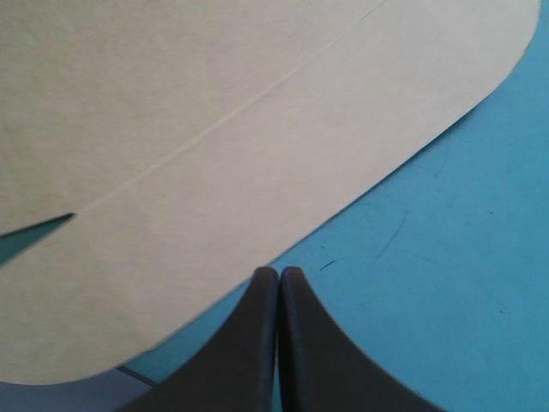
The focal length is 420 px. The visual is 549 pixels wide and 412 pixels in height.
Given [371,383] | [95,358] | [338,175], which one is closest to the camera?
[371,383]

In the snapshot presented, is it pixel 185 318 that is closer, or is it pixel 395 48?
pixel 185 318

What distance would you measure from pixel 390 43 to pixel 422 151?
0.095 metres

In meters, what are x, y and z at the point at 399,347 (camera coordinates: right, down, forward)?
(0.075, 0.096, 0.255)

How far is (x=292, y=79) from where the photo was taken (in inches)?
12.52

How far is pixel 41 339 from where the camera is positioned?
0.791 ft

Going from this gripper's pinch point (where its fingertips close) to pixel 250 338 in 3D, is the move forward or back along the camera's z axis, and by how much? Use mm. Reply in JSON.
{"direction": "back", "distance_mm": 41}

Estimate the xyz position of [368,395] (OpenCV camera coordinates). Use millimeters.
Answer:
(14, 31, 63)

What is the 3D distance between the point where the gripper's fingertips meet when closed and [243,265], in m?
0.144

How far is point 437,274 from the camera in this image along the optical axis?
27.3cm

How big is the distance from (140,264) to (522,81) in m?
0.314

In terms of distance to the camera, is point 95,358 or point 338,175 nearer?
point 95,358

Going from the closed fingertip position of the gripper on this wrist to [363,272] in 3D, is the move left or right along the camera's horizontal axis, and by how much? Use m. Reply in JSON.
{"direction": "right", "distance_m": 0.056}

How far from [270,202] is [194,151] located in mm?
63

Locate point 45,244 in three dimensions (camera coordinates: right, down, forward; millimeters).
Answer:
(-139, 35, 260)

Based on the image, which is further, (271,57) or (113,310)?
(271,57)

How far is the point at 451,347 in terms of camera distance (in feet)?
0.848

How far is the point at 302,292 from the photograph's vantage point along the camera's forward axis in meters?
0.101

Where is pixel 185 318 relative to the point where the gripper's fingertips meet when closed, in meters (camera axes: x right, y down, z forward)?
(-0.053, 0.045, 0.128)

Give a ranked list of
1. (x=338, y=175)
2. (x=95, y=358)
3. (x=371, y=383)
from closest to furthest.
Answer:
(x=371, y=383) → (x=95, y=358) → (x=338, y=175)

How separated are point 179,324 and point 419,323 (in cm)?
14.5

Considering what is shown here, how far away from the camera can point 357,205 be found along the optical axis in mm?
286

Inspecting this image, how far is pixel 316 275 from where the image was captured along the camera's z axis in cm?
26.6

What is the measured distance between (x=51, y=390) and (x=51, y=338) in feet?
0.089

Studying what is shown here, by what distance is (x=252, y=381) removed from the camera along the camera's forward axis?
67 millimetres

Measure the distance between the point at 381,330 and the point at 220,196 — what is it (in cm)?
13.1

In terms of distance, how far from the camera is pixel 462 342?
26.0 centimetres
